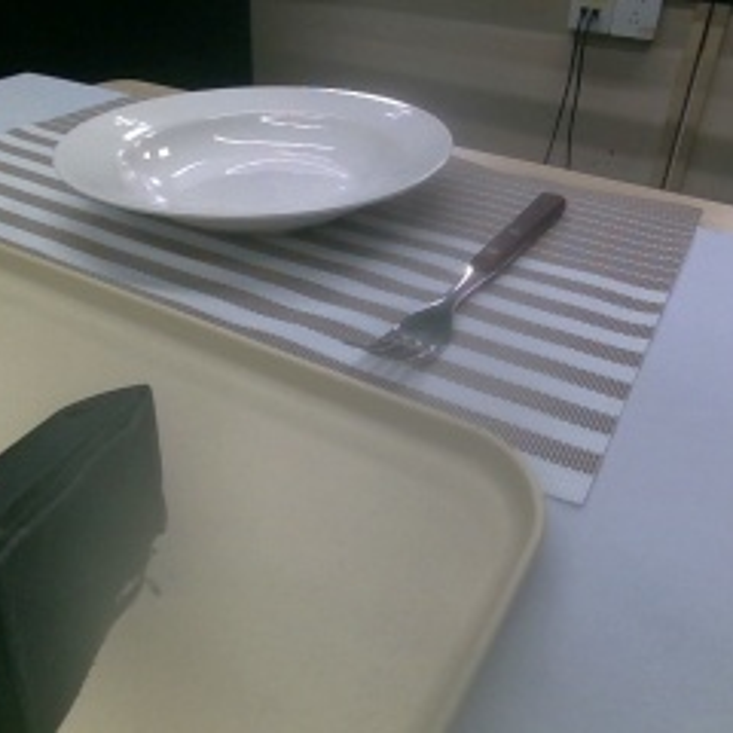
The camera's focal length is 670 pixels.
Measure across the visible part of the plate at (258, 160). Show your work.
Physical size ≈ 19.7 cm
Edge pixels: (56, 158), (444, 158)
Size in the image = 444 - 56 = 388 px
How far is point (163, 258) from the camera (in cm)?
32.3
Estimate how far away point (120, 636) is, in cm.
15.9
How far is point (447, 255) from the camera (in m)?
0.335
